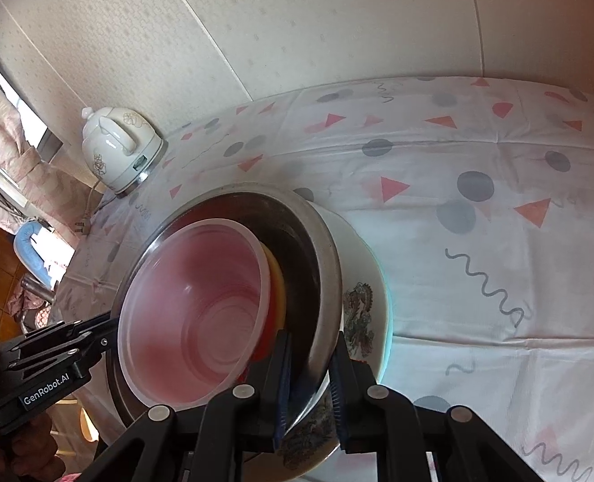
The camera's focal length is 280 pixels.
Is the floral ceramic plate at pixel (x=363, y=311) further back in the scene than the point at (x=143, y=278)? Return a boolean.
False

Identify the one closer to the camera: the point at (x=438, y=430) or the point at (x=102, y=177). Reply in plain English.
Between the point at (x=438, y=430) and the point at (x=102, y=177), the one closer to the camera is the point at (x=438, y=430).

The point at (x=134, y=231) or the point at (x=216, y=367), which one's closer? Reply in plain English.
Depth-wise, of the point at (x=216, y=367) and the point at (x=134, y=231), the nearer is the point at (x=216, y=367).

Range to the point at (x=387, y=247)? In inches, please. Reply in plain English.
The point at (x=387, y=247) lies at roughly 7.4 inches from the camera.

